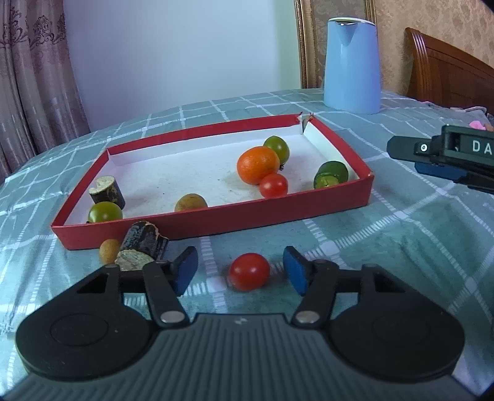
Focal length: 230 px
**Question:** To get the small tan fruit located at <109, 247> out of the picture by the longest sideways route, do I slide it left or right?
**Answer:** right

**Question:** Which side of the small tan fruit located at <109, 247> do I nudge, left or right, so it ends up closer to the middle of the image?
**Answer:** left

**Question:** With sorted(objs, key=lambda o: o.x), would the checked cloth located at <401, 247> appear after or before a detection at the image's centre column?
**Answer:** after

